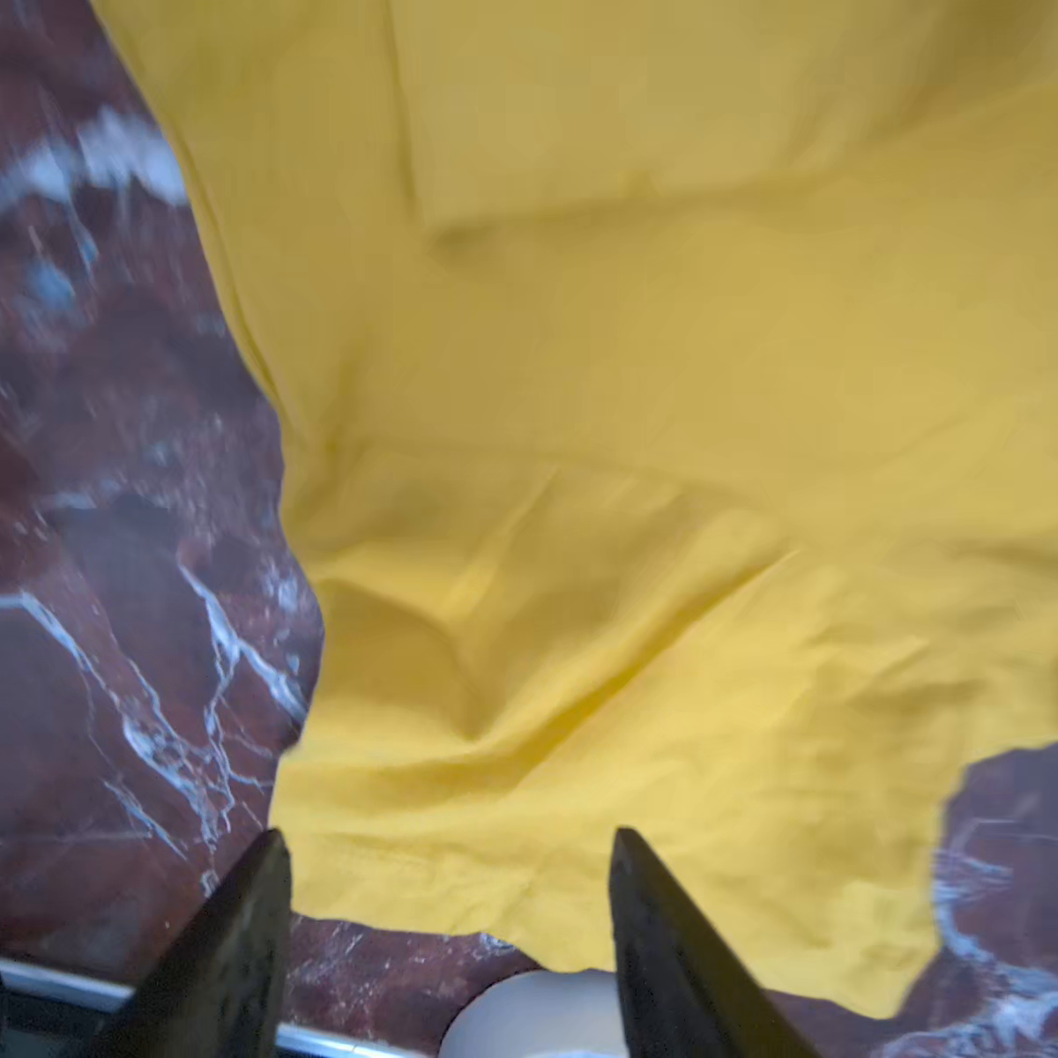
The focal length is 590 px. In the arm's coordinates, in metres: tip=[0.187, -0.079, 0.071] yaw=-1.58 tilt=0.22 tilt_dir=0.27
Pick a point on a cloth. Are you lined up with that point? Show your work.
Cloth: pixel (763, 332)
Where the gripper would land: (454, 675)
Error right in the image ≈ 0.070 m
Error up in the image ≈ 0.079 m
Image right, in the arm's axes = (cos(yaw), sin(yaw)) = (cos(-1.58), sin(-1.58)) = (-0.009, -1.000)
Image up, in the arm's axes = (-sin(yaw), cos(yaw)) = (1.000, -0.009)
Move = error right × image right + error up × image up = 0.070 × (-0.009, -1.000) + 0.079 × (1.000, -0.009) = (0.078, -0.071) m
Goal = tip + move = (0.187, -0.079) + (0.078, -0.071) = (0.265, -0.150) m
Distance to move = √(0.078² + (-0.071)²) = 0.105 m
Lined up (within 0.02 m)? 0.105 ≥ 0.02, so no
